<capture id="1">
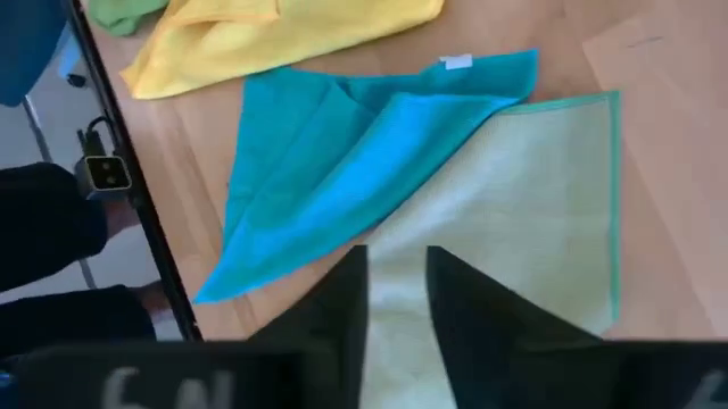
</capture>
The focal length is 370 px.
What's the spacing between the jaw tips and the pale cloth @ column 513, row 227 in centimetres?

21.3 cm.

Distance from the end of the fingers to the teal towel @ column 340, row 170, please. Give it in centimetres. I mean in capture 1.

21.1 cm.

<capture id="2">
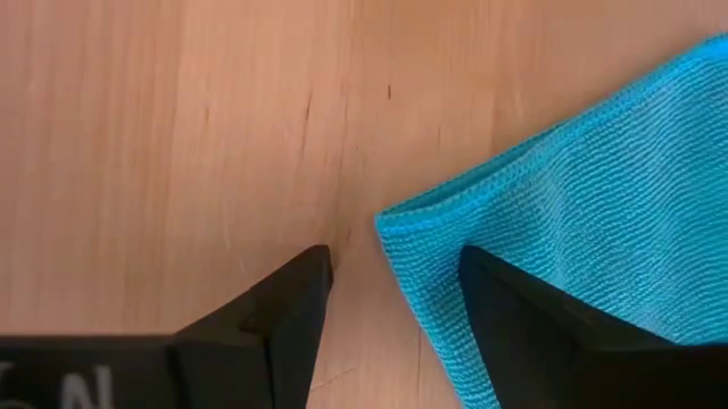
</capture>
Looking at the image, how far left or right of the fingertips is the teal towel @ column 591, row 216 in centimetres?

6.0 cm to the right.

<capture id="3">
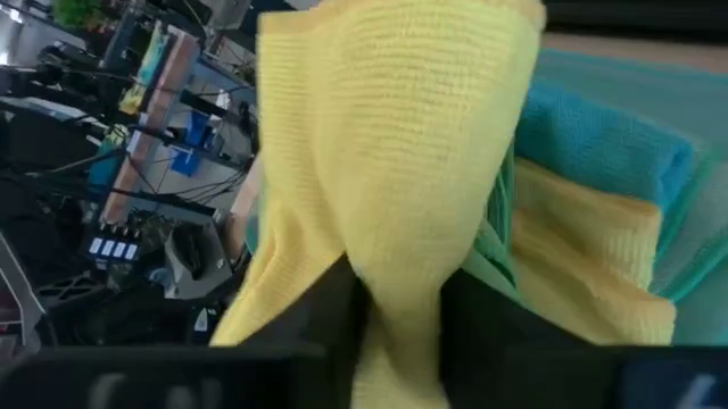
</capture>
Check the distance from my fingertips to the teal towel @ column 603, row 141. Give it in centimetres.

8.3 cm.

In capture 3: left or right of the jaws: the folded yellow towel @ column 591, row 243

Right.

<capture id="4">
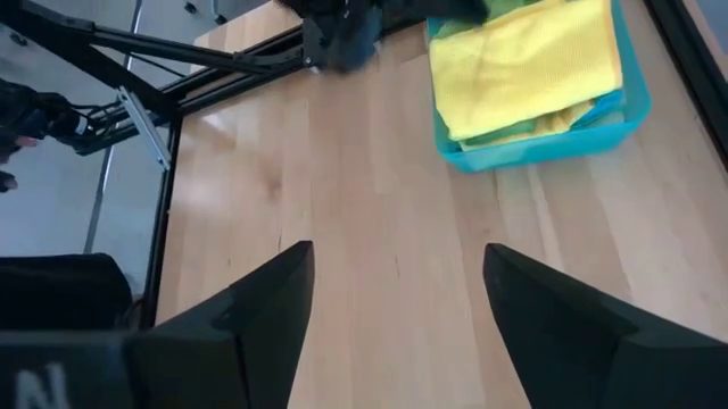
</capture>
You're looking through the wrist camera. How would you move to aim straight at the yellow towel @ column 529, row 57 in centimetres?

14.7 cm to the right, then 6.4 cm up.

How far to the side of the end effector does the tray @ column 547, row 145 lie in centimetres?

17.4 cm to the right.

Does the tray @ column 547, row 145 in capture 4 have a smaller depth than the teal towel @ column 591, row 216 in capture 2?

No.

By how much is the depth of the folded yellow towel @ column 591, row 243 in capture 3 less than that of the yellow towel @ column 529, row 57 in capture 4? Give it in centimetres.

22.2 cm.

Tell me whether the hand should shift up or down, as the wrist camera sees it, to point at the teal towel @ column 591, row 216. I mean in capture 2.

Up.

